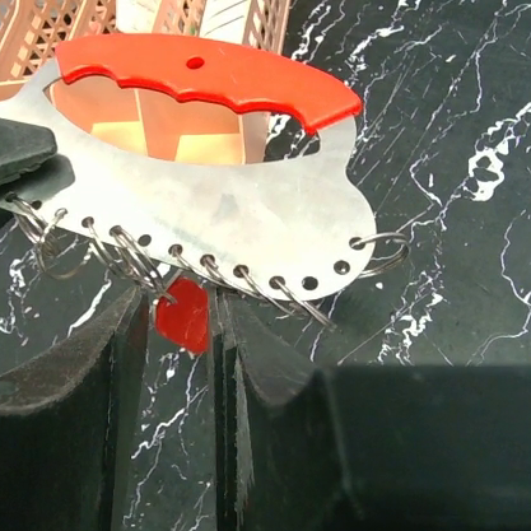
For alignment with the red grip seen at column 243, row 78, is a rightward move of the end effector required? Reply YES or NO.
YES.

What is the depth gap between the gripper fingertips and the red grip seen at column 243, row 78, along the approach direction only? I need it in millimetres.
66 millimetres.

